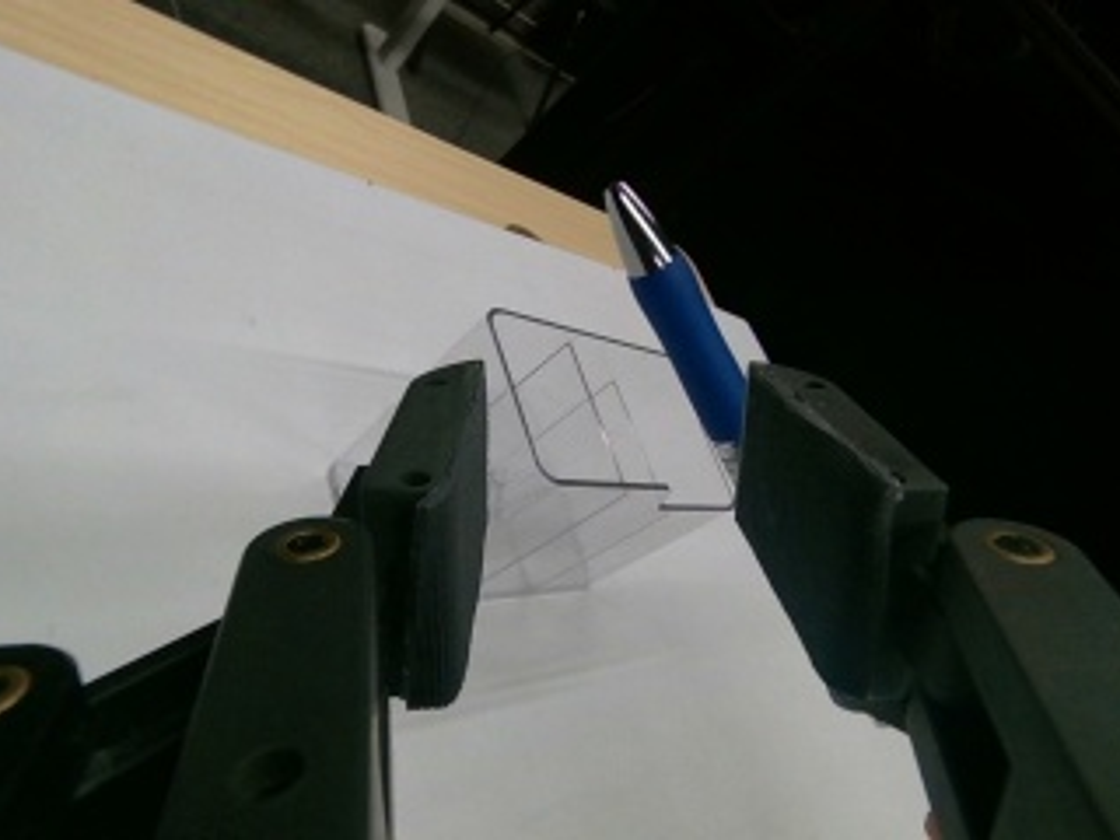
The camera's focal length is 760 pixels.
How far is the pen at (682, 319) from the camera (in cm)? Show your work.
Physical size: about 1.2 cm
Endpoints: (654, 332), (712, 306)
Size in pixels = sqrt((712 - 654)^2 + (332 - 306)^2) = 64 px
Distance = focal length * physical size / size in pixels = 760 * 1.2 / 64 = 14.2 cm
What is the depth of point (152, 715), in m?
0.066
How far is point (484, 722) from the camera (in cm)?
28.2
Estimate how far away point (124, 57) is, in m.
0.357
